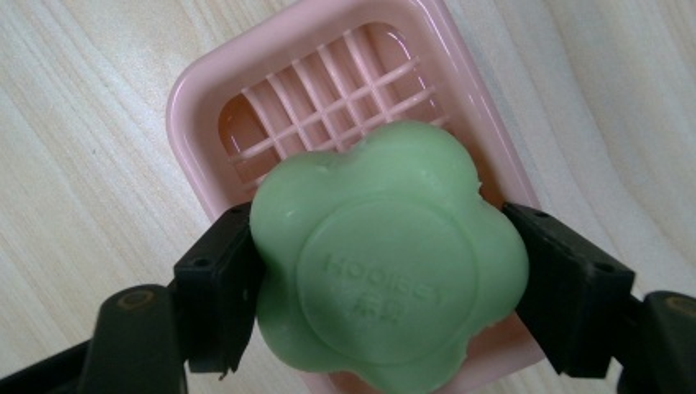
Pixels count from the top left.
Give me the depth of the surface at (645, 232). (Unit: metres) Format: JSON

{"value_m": 0.128}

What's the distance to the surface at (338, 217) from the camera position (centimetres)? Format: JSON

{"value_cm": 6.7}

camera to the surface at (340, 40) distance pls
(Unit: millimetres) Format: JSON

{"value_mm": 111}

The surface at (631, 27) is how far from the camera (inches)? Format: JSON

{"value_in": 4.7}

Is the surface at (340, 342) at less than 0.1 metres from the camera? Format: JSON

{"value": true}

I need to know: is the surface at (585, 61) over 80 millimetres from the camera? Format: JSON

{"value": true}

